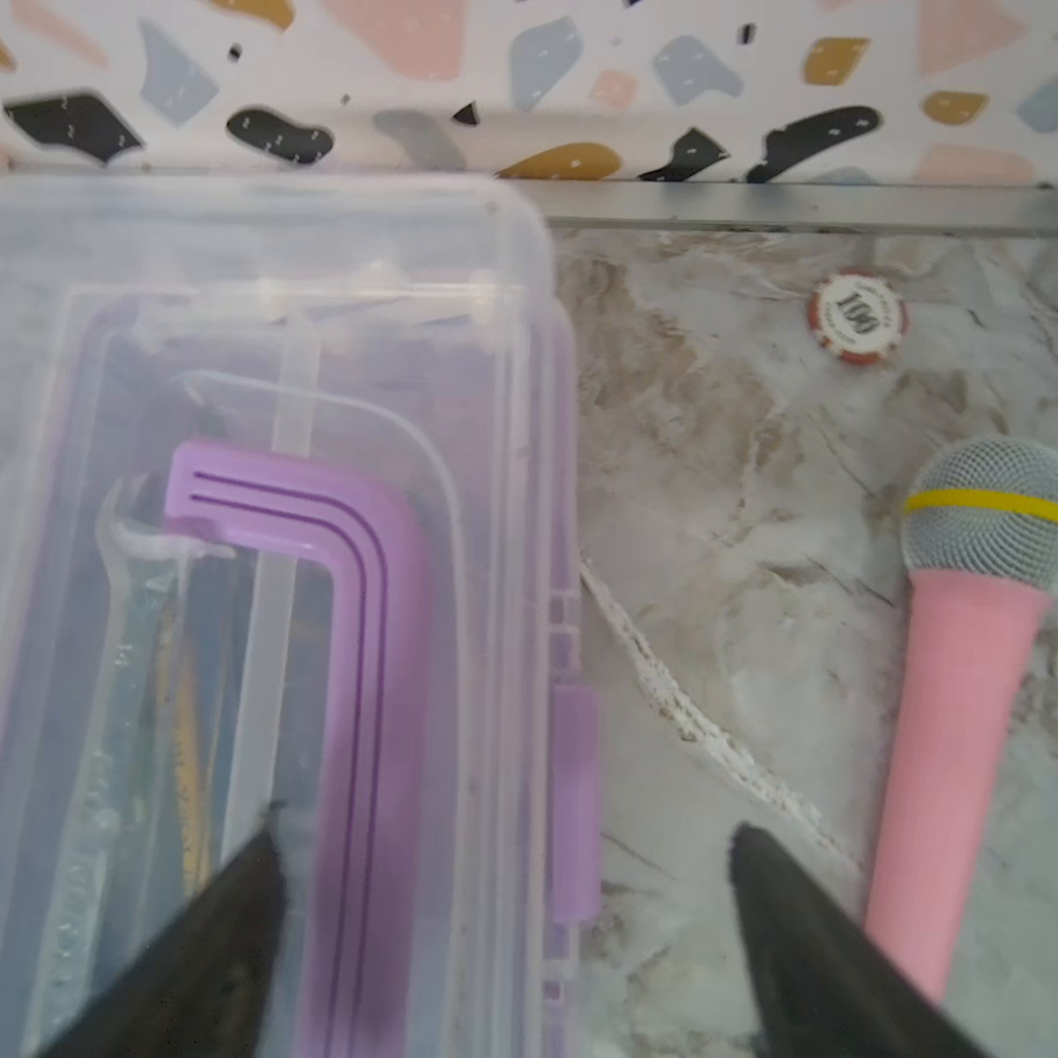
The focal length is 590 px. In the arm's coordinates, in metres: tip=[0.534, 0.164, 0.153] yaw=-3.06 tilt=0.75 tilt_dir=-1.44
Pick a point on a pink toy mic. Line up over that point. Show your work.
Pink toy mic: pixel (995, 534)
Going straight down, the gripper lands at: (529, 778)
Error right in the image ≈ 0.150 m
Error up in the image ≈ 0.075 m
Image right, in the arm's axes = (cos(yaw), sin(yaw)) = (cos(-3.06), sin(-3.06)) = (-0.997, -0.082)
Image up, in the arm's axes = (-sin(yaw), cos(yaw)) = (0.082, -0.997)
Move = error right * image right + error up * image up = 0.150 * (-0.997, -0.082) + 0.075 * (0.082, -0.997) = (-0.143, -0.087) m
Goal = tip + move = (0.534, 0.164) + (-0.143, -0.087) = (0.391, 0.077) m
Length of the move = sqrt((-0.143)^2 + (-0.087)^2) = 0.167 m
Lined up to begin with (within 0.02 m)? 0.167 >= 0.02, so no
